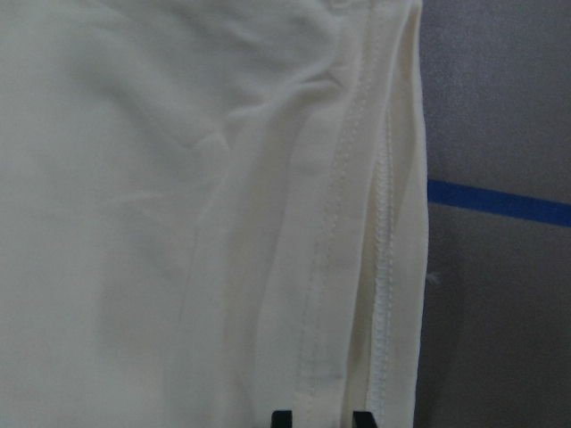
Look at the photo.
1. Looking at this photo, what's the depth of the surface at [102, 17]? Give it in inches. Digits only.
7
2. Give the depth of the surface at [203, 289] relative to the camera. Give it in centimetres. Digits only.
17
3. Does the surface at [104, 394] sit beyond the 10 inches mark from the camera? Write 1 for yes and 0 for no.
0
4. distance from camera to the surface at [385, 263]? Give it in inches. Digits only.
7
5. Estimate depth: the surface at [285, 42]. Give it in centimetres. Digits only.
18
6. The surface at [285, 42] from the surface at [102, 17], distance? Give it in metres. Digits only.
0.08
